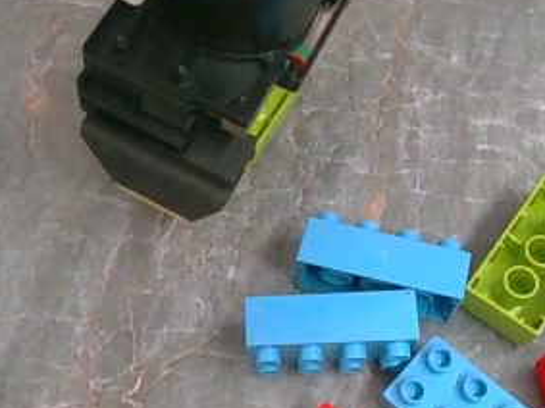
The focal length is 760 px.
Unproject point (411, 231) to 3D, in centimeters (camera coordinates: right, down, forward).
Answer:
(5.3, 1.1, 29.6)

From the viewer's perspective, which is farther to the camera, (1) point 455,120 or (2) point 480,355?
(1) point 455,120

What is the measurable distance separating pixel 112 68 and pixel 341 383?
15.0cm

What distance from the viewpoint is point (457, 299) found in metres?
0.284

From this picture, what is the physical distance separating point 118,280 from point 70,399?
54 millimetres

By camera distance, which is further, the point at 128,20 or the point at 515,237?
the point at 515,237

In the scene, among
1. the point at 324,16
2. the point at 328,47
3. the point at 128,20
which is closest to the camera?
the point at 128,20

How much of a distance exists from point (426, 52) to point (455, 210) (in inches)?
3.26

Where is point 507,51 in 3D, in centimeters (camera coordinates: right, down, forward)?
(11.0, -7.2, 36.5)

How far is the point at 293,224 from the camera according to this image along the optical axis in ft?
1.084

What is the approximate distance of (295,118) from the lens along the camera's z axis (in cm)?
35.3

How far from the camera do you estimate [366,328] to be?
0.278 m

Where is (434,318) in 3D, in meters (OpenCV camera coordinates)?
(0.065, 0.047, 0.309)

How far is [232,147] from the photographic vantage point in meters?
0.266

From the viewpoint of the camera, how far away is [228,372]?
0.303 metres

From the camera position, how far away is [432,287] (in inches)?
11.17

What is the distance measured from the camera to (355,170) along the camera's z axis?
1.119 ft

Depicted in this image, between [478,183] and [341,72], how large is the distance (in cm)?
8.3

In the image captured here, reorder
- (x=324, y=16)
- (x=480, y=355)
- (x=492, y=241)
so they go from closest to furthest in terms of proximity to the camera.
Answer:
(x=324, y=16), (x=480, y=355), (x=492, y=241)

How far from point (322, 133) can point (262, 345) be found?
0.114m

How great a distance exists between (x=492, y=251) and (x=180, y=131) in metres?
0.130

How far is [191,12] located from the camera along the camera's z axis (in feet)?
0.782
